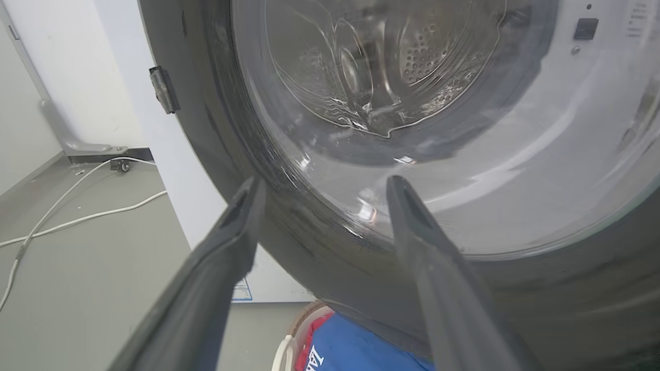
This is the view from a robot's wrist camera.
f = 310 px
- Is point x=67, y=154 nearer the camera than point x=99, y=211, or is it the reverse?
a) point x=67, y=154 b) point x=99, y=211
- b) point x=99, y=211
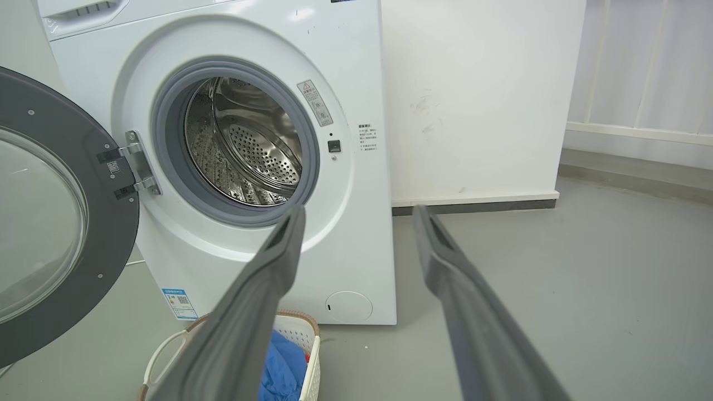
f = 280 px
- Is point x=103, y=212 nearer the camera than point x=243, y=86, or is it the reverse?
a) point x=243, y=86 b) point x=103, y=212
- b) point x=103, y=212
